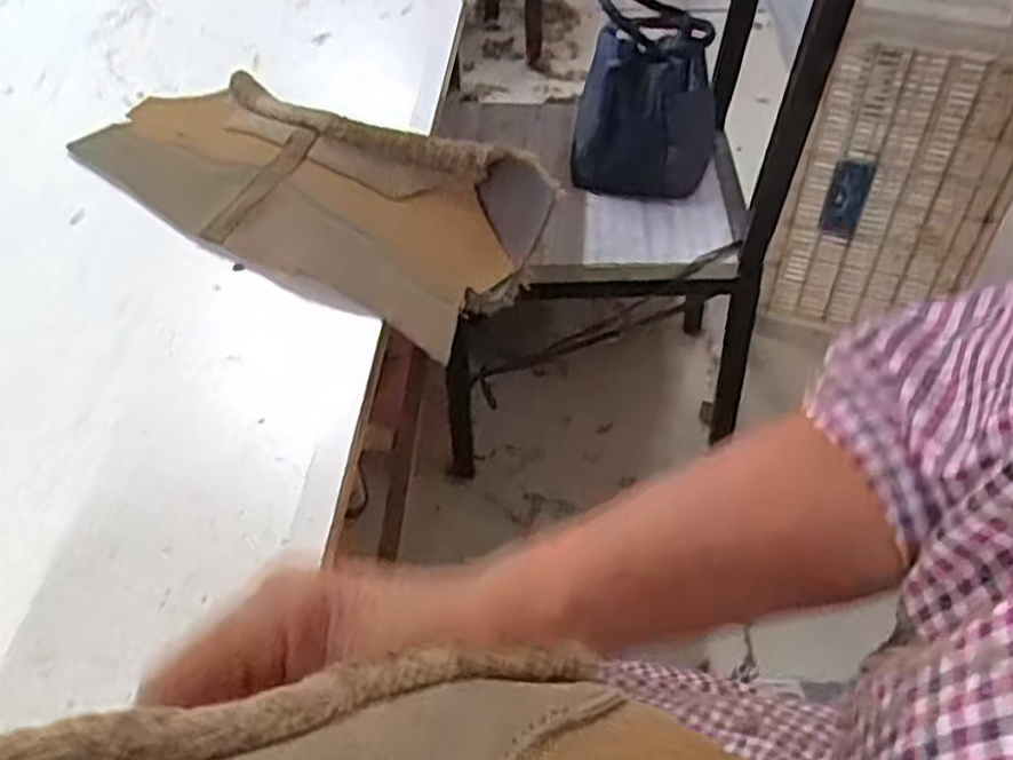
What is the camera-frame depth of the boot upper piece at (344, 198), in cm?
57.0
